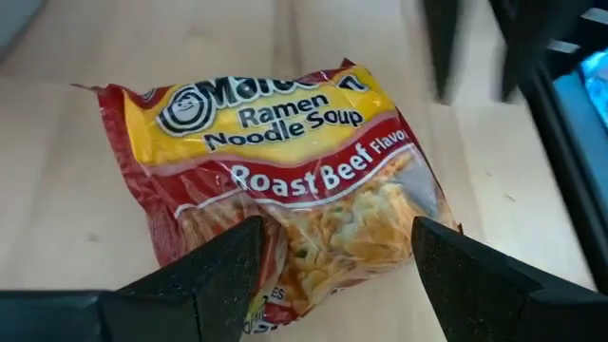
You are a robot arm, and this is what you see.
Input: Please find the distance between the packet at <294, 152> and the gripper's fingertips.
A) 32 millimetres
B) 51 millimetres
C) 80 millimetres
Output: A
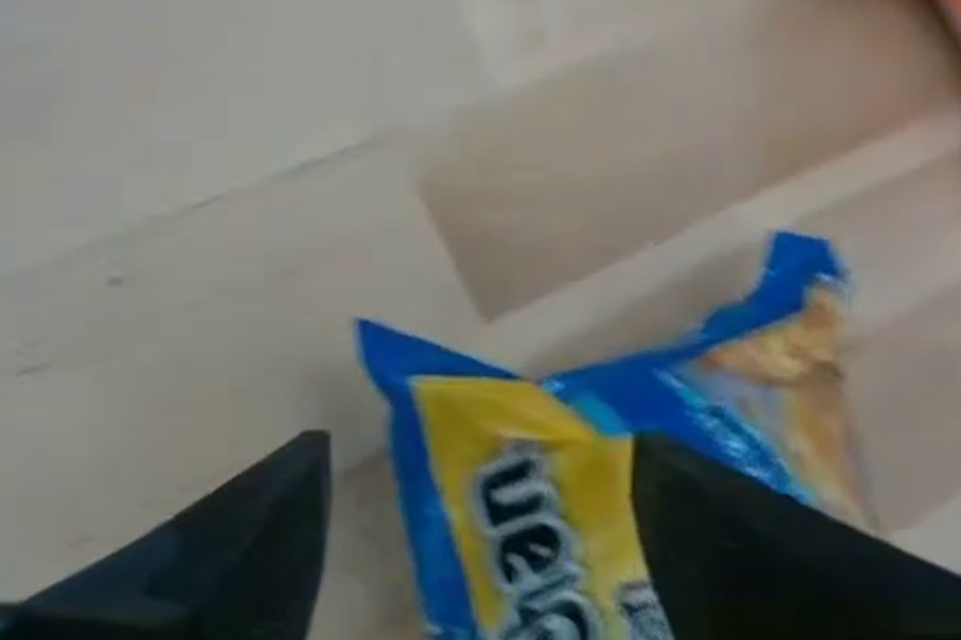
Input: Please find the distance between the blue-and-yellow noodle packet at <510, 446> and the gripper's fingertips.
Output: 12 millimetres
